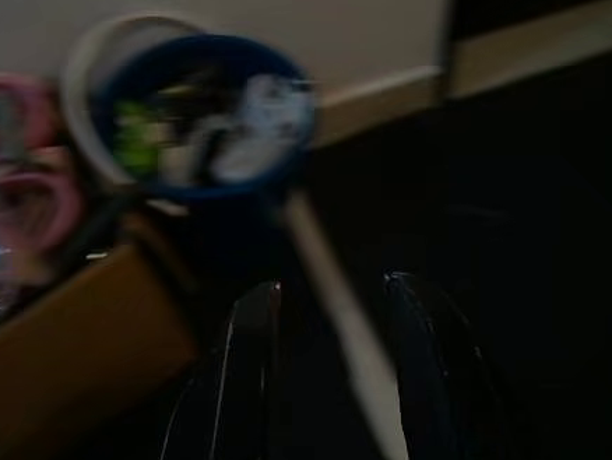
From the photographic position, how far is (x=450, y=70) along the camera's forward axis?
107.4 centimetres

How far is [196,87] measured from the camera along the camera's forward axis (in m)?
0.79

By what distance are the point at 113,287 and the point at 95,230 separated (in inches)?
2.65

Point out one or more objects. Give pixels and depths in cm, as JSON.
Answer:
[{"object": "bin", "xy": [201, 125], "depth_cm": 78.0}]

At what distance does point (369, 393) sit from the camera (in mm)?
830

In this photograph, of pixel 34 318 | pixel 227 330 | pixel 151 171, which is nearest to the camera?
pixel 227 330

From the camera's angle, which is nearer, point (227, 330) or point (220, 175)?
point (227, 330)

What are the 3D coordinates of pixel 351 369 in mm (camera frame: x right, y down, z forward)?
(67, 208, 851)

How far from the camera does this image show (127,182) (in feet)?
2.21

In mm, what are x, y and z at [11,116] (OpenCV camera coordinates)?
(-349, -134, 659)

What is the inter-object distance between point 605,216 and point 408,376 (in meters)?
0.98

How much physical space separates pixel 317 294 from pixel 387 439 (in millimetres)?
245

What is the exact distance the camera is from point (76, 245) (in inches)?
24.48

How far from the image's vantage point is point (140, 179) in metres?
0.71

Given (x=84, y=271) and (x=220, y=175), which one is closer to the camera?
(x=84, y=271)

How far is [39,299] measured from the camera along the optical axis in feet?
1.92

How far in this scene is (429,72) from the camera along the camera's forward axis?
41.90 inches

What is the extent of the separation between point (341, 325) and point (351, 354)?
0.05 metres
